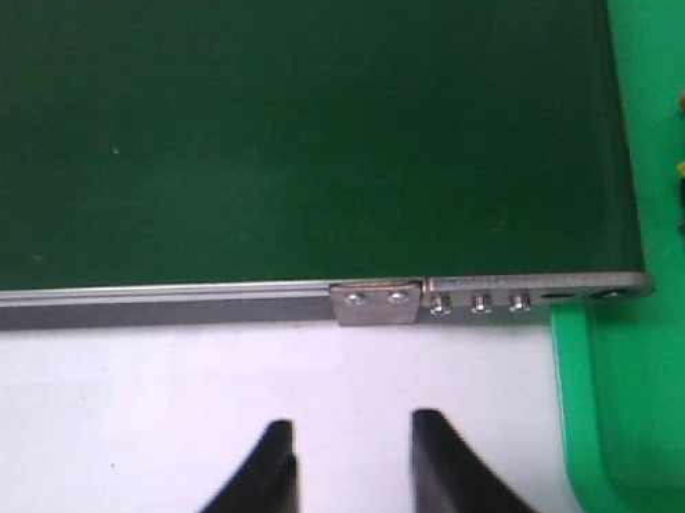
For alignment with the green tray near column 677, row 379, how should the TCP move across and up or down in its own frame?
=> 14 cm right, 7 cm down
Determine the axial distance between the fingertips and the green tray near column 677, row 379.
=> Approx. 16 cm
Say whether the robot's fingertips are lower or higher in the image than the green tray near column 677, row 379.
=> Lower
